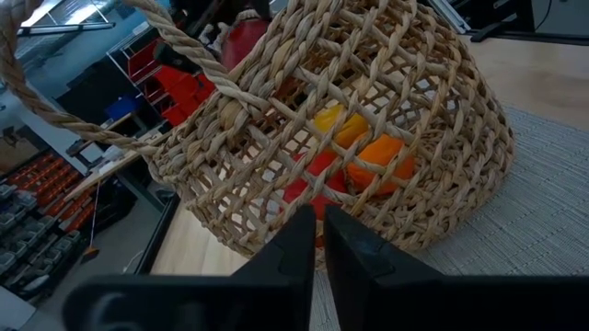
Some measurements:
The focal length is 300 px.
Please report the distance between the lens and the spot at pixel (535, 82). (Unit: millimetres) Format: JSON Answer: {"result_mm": 370}
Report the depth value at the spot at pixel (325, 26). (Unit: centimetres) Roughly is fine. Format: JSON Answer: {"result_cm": 18}
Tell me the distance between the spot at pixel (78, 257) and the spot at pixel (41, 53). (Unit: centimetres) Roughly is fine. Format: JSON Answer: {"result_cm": 288}
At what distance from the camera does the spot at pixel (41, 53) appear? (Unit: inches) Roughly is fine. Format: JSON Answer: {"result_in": 162}
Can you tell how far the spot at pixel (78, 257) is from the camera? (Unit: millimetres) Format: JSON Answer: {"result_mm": 3585}
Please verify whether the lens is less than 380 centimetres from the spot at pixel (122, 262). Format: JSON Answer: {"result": true}
